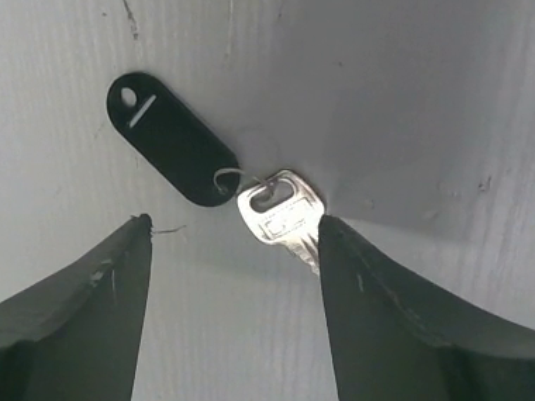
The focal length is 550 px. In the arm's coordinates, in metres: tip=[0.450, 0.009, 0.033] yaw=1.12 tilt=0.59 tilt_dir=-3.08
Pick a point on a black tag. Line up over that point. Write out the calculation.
Black tag: pixel (147, 114)
Going straight down, the gripper lands at: (253, 200)
Error right in the image ≈ -0.034 m
Error up in the image ≈ 0.025 m
Image right, in the arm's axes = (cos(yaw), sin(yaw)) = (cos(1.12), sin(1.12)) = (0.436, 0.900)
Image up, in the arm's axes = (-sin(yaw), cos(yaw)) = (-0.900, 0.436)
Move = error right × image right + error up × image up = -0.034 × (0.436, 0.900) + 0.025 × (-0.900, 0.436) = (-0.037, -0.020) m
New position = tip + move = (0.450, 0.009) + (-0.037, -0.020) = (0.413, -0.011) m
Distance to move = √((-0.037)² + (-0.020)²) = 0.042 m
Lined up before moving (within 0.02 m)? 0.042 ≥ 0.02, so no
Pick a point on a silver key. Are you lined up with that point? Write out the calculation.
Silver key: pixel (287, 224)
Going straight down, the gripper lands at: (253, 200)
Error right in the image ≈ 0.011 m
Error up in the image ≈ -0.006 m
Image right, in the arm's axes = (cos(yaw), sin(yaw)) = (cos(1.12), sin(1.12)) = (0.436, 0.900)
Image up, in the arm's axes = (-sin(yaw), cos(yaw)) = (-0.900, 0.436)
Move = error right × image right + error up × image up = 0.011 × (0.436, 0.900) + (-0.006) × (-0.900, 0.436) = (0.010, 0.007) m
New position = tip + move = (0.450, 0.009) + (0.010, 0.007) = (0.460, 0.016) m
Distance to move = √(0.010² + 0.007²) = 0.012 m
Lined up (within 0.02 m)? 0.012 < 0.02, so yes
